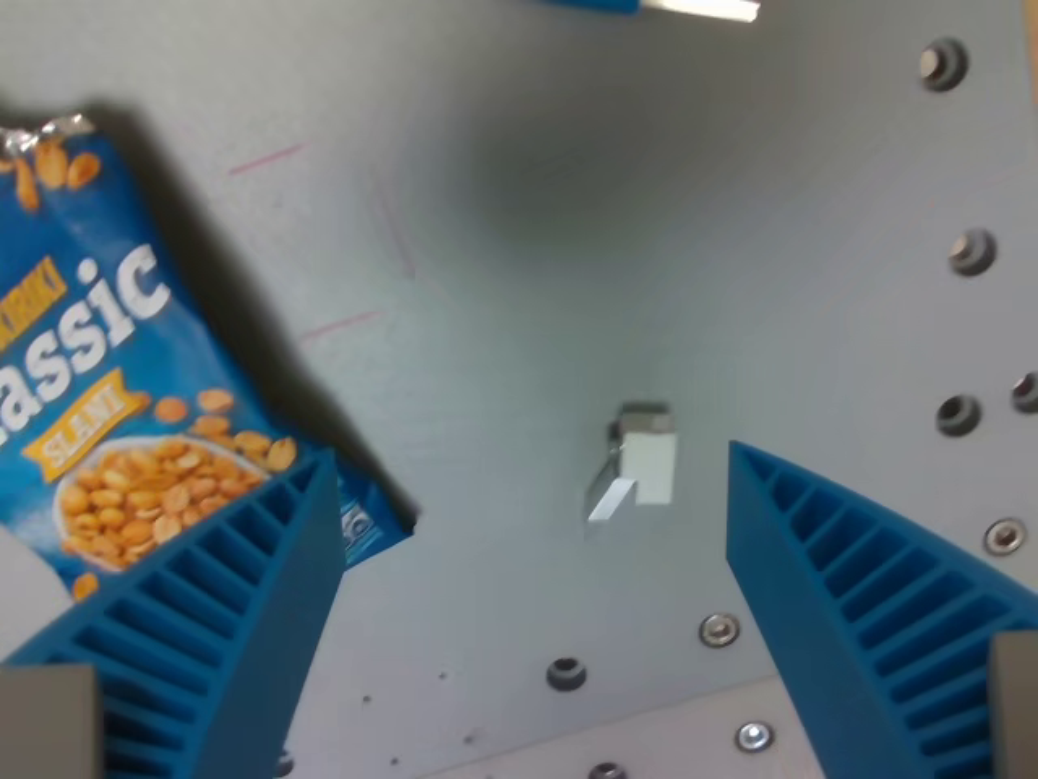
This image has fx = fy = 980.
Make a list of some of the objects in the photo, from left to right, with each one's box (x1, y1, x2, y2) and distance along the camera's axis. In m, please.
- blue peanut bag: [0, 115, 407, 599], 0.356 m
- small white plastic block: [618, 412, 678, 505], 0.384 m

